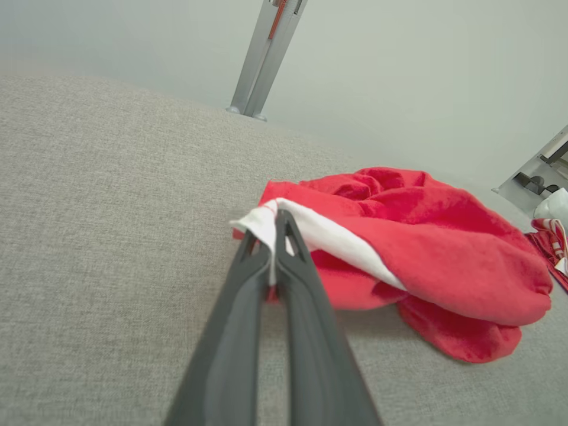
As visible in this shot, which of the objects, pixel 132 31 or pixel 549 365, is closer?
pixel 549 365

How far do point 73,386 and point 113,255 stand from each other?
0.225 feet

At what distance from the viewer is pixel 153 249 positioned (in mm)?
178

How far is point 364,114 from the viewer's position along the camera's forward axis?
74.7 cm

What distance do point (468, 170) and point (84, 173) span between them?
109.1 cm

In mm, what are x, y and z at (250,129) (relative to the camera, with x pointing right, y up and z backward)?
(-41, 104, -352)

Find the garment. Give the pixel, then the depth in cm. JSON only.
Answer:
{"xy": [418, 255], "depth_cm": 15.7}

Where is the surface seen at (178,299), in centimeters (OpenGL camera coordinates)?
(-6.1, -5.1, -16.5)

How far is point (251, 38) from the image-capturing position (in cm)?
56.4

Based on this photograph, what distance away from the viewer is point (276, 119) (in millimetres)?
710

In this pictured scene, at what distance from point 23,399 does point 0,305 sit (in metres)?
0.046

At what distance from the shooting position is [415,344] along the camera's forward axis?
21.9cm

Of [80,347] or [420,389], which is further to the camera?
[420,389]

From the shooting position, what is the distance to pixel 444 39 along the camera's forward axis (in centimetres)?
64.2

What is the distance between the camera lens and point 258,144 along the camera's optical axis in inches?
12.83

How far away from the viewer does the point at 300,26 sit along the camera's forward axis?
569 mm

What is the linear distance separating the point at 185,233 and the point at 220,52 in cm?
50.9

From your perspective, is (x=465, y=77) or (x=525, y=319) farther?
(x=465, y=77)
